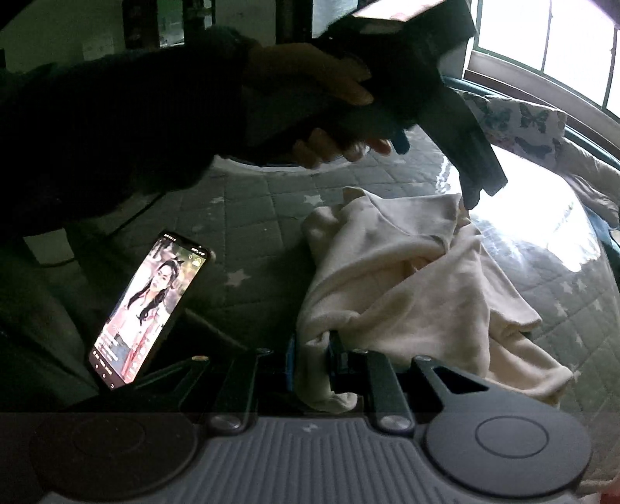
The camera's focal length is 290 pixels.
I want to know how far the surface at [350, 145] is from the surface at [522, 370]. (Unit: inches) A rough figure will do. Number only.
8

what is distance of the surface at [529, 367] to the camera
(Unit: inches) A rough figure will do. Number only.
6

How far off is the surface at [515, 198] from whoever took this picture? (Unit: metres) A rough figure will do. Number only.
0.36

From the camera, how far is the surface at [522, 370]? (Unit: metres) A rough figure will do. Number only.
0.15

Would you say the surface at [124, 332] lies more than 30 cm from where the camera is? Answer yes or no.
no

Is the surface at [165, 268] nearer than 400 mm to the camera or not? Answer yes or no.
yes

